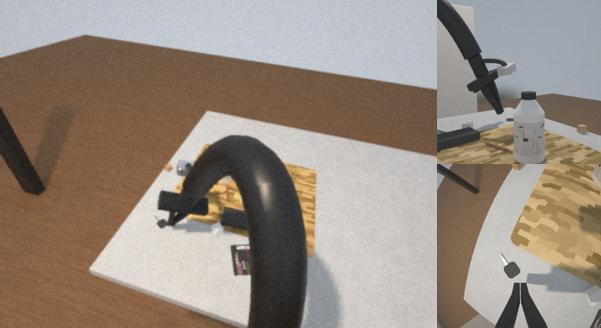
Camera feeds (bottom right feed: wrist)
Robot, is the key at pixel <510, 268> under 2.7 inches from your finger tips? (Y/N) Y
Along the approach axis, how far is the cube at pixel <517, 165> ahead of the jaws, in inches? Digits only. 3.0
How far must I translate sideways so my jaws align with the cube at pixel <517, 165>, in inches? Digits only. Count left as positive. 0.2
